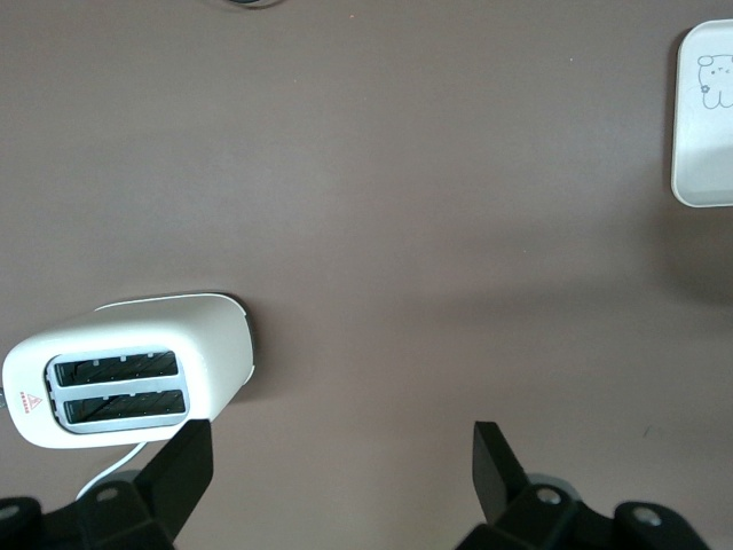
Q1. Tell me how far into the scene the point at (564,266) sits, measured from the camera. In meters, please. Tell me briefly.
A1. 0.586 m.

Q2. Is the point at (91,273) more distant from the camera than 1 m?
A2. no

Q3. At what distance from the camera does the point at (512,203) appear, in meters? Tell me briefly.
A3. Approximately 0.574 m.

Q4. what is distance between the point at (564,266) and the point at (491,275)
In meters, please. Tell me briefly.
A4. About 0.096 m apart.

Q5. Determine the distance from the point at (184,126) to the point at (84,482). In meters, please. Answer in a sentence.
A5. That's roughly 0.530 m.

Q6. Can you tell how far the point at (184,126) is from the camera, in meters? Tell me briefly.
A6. 0.565 m or so.

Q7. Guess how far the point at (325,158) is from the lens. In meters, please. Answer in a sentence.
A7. I'd say 0.569 m.

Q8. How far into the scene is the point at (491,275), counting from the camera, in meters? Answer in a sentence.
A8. Its depth is about 0.589 m.

